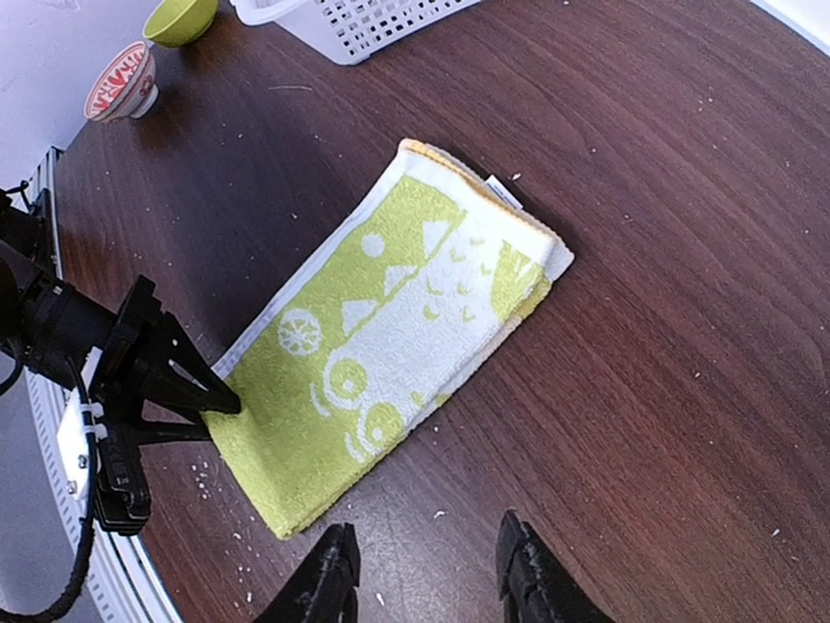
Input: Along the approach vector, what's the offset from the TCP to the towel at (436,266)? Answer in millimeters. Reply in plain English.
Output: The approach-axis offset between the TCP and the towel at (436,266) is 177 mm.
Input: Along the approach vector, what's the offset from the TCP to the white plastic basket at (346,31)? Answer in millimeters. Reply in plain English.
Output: The approach-axis offset between the TCP and the white plastic basket at (346,31) is 277 mm.
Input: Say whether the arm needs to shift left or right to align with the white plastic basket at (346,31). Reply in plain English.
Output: With the gripper as reference, the white plastic basket at (346,31) sits to the left.
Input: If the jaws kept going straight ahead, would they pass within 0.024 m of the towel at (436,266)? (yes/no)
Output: yes
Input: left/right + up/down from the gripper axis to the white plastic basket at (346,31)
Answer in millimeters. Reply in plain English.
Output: The alignment correction needed for the white plastic basket at (346,31) in the tool frame is 58 mm to the left and 164 mm up.
